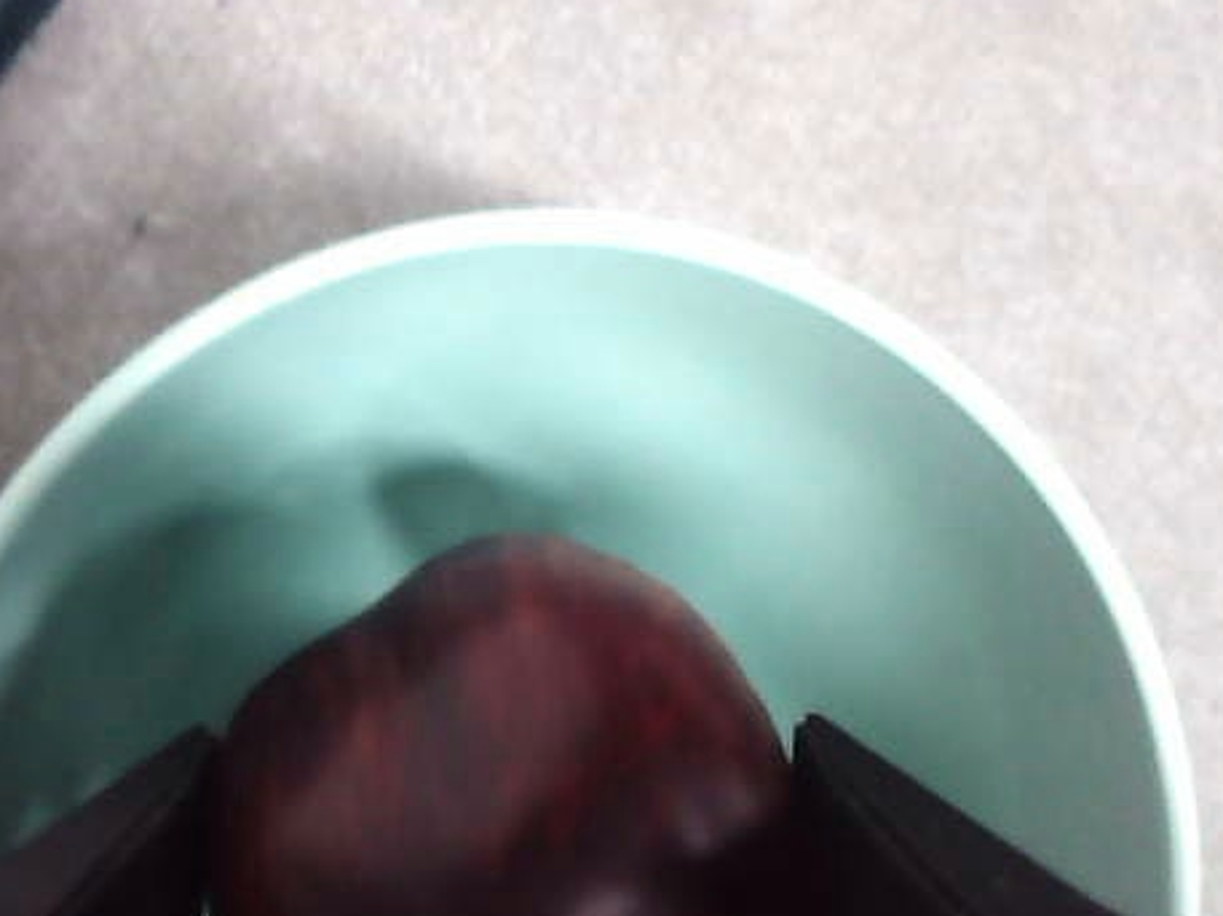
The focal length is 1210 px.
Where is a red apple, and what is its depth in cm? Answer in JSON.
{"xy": [504, 845], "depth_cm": 9.6}
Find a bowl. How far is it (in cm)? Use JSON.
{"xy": [646, 389], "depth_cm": 15.1}
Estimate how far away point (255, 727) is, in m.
0.114
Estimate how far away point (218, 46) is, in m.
0.175
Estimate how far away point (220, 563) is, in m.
0.152
